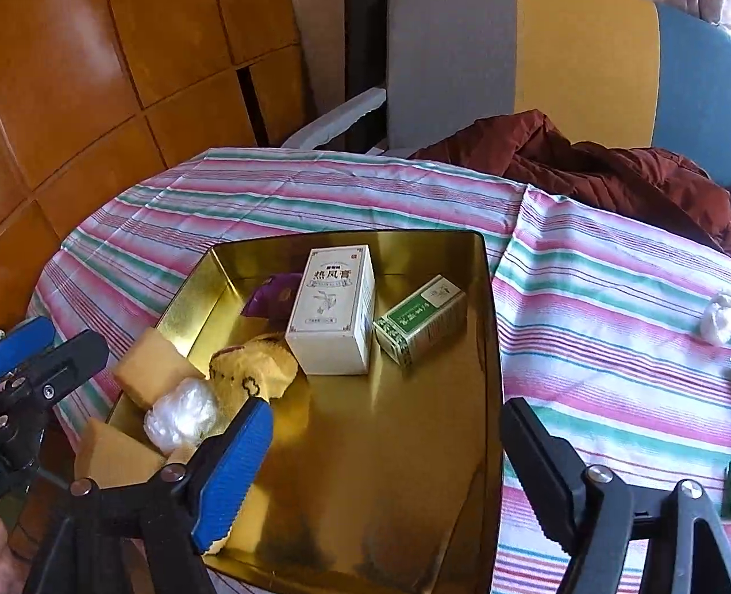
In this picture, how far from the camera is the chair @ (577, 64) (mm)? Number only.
606
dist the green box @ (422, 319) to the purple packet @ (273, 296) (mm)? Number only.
136
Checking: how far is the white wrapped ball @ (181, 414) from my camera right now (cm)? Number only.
22.4
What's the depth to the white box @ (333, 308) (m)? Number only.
0.255
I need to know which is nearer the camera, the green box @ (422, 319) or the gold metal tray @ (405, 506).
gold metal tray
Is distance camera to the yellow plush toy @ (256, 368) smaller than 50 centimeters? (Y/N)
Y.
